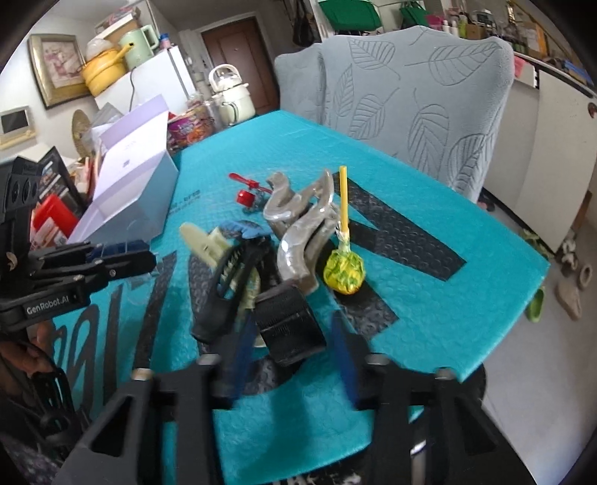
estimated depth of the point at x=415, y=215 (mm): 165
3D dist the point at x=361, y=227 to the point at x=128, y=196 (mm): 484
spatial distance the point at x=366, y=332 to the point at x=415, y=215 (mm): 105
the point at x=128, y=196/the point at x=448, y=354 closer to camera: point at x=448, y=354
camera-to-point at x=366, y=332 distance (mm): 122
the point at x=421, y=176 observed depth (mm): 191
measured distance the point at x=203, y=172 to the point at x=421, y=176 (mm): 335
